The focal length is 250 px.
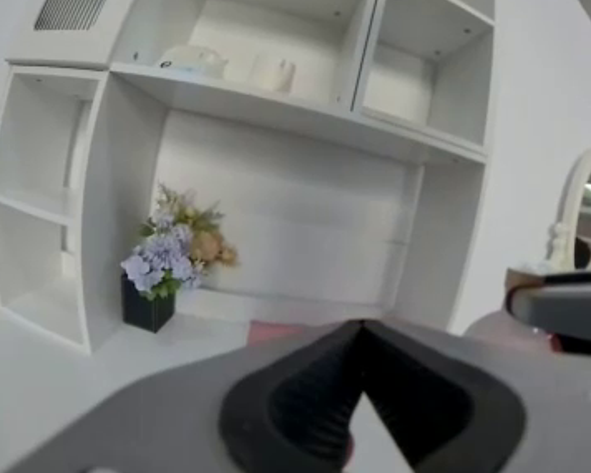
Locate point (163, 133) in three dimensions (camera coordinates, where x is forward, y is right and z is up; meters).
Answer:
(0.559, -0.328, 0.237)

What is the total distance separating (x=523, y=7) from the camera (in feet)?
1.482

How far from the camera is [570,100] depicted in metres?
0.550

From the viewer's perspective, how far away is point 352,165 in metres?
0.599

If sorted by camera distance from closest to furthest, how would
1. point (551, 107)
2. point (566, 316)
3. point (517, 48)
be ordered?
point (566, 316) < point (517, 48) < point (551, 107)

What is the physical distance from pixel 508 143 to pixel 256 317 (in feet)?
3.035

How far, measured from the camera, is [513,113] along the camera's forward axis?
1.822 ft

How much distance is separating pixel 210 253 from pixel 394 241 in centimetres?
46.7

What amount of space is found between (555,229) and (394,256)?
73.7cm

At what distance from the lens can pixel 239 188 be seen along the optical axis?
0.599 meters

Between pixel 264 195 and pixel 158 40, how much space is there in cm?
40.7

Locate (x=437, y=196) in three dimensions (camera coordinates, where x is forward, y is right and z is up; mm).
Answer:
(529, 338, 90)

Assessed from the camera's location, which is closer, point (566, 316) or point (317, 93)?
point (566, 316)

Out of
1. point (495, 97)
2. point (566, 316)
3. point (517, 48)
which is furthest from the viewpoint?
point (517, 48)

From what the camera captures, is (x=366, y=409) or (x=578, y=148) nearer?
(x=366, y=409)

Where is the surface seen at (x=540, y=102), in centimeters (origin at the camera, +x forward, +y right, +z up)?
(54.9, 87.4, 47.1)

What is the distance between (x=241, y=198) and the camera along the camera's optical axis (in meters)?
0.605

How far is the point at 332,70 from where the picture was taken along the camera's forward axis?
1.739 ft

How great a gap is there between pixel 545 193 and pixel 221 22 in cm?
120.6

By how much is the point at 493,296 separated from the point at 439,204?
19.81 inches

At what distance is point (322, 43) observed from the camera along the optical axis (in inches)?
20.14

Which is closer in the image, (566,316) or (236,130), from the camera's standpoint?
(566,316)

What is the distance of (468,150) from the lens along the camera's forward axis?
36.5cm
